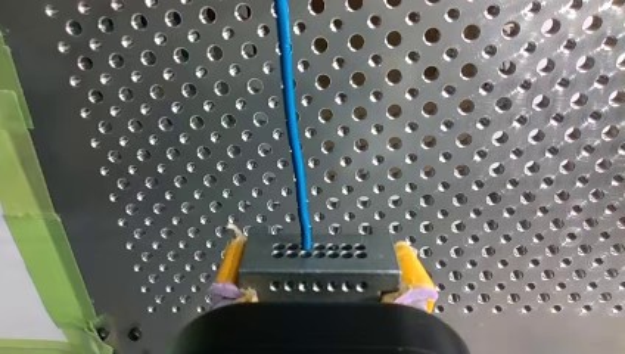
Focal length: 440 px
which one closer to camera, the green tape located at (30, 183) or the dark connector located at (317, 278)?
The dark connector

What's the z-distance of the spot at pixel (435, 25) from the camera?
0.236 m

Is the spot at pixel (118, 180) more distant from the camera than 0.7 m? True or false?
False

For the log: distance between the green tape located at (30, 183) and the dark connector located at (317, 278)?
0.273 m

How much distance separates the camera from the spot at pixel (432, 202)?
0.285 m

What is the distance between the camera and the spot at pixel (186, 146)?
0.283 m

